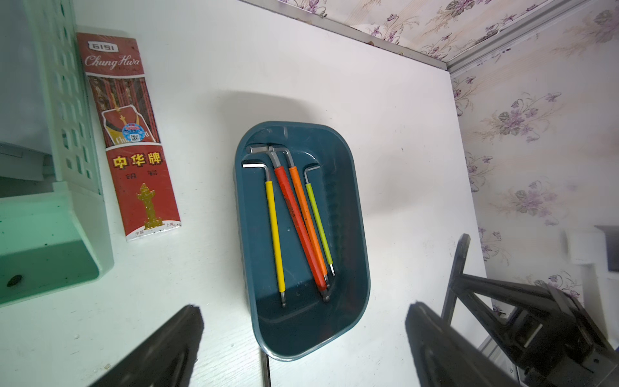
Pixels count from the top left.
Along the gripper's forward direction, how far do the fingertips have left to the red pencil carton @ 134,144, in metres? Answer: ~0.154 m
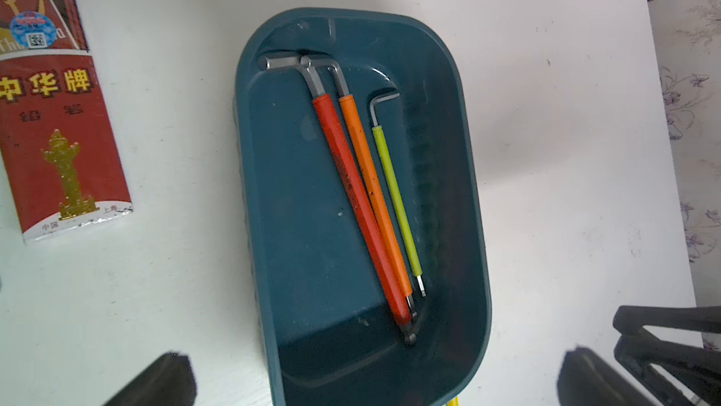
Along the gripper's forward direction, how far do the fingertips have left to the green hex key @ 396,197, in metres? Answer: ~0.211 m
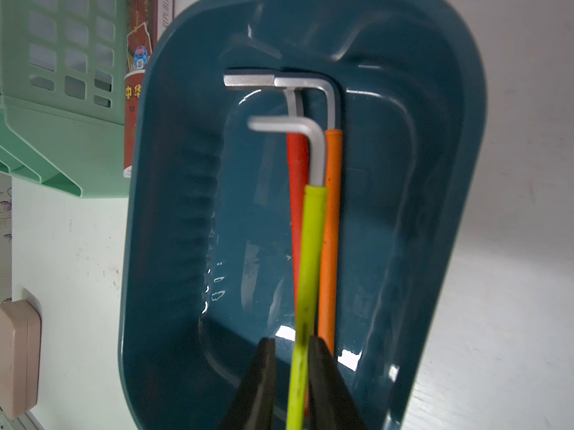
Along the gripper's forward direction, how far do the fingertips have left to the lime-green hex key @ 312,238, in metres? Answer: ~0.010 m
